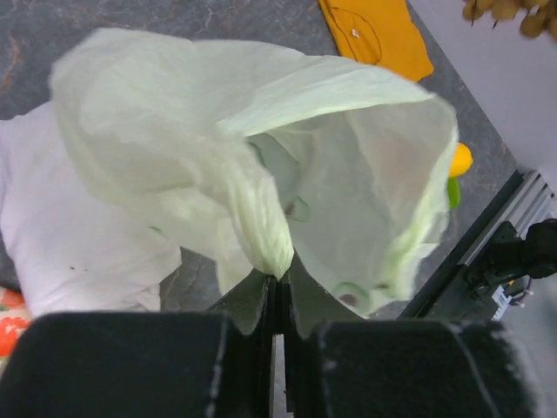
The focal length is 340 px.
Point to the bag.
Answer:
[262, 157]

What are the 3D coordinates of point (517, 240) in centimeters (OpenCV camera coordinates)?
(44.6, 5.8, 64.4)

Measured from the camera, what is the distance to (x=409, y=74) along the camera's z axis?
2.296ft

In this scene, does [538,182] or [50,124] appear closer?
[50,124]

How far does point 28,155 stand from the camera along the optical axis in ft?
1.27

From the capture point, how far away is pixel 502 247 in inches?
25.96

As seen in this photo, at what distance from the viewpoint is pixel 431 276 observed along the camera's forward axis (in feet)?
2.04

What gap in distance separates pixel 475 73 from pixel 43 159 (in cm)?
87.5

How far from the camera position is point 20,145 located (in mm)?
388

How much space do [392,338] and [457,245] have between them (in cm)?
72.0

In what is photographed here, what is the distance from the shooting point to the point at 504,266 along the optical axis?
0.65m

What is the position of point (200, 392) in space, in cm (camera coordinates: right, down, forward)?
(-0.7, 1.6, 2.9)

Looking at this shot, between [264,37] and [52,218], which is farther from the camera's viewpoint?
[264,37]

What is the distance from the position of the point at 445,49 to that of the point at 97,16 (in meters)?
0.74

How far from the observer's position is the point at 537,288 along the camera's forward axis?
0.73 metres

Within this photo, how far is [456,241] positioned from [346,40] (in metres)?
0.45

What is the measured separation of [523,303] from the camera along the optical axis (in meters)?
0.69

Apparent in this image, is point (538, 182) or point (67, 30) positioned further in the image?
point (538, 182)
